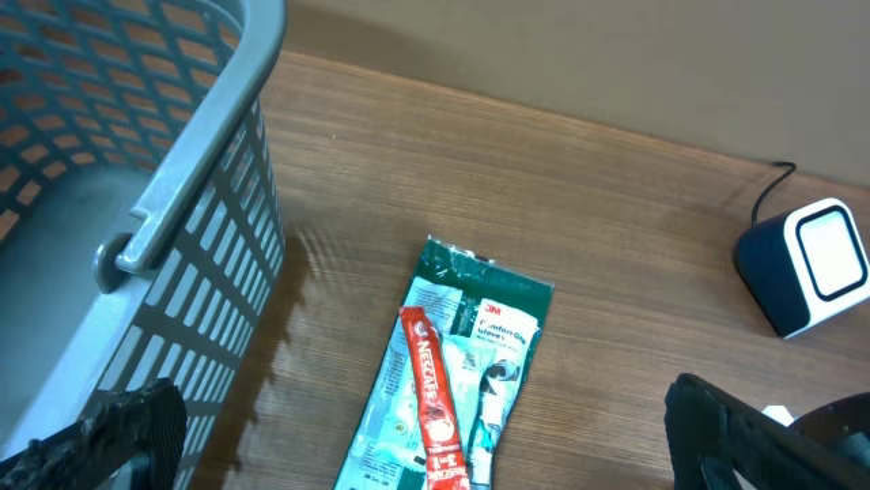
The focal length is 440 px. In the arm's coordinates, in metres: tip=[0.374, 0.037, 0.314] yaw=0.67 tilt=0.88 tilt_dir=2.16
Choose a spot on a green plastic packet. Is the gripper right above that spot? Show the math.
Green plastic packet: at (484, 304)
Spot straight below the gripper: (399, 431)
Gap right in the image ≈ 0.078 m
Gap up in the image ≈ 0.116 m
Image right, in the arm's axes = (cos(yaw), sin(yaw)) = (cos(0.67), sin(0.67)) = (0.784, 0.621)
Image up, in the arm's axes = (-sin(yaw), cos(yaw)) = (-0.621, 0.784)
Move = gap right · image right + gap up · image up = 0.078 · (0.784, 0.621) + 0.116 · (-0.621, 0.784) = (-0.011, 0.139) m
Goal = tip + move = (0.374, 0.037) + (-0.011, 0.139) = (0.363, 0.176) m
Length of the move = √((-0.011)² + 0.139²) = 0.139 m
Lined up (within 0.02 m)? 0.139 ≥ 0.02, so no
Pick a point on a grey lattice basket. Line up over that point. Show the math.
Grey lattice basket: at (143, 230)
Spot straight below the gripper: (399, 431)
Gap right in the image ≈ -0.096 m
Gap up in the image ≈ 0.057 m
Image right, in the arm's axes = (cos(yaw), sin(yaw)) = (cos(0.67), sin(0.67)) = (0.784, 0.621)
Image up, in the arm's axes = (-sin(yaw), cos(yaw)) = (-0.621, 0.784)
Move = gap right · image right + gap up · image up = -0.096 · (0.784, 0.621) + 0.057 · (-0.621, 0.784) = (-0.111, -0.015) m
Goal = tip + move = (0.374, 0.037) + (-0.111, -0.015) = (0.263, 0.022) m
Length of the move = √((-0.111)² + (-0.015)²) = 0.112 m
Lined up already (within 0.02 m)? 0.112 ≥ 0.02, so no
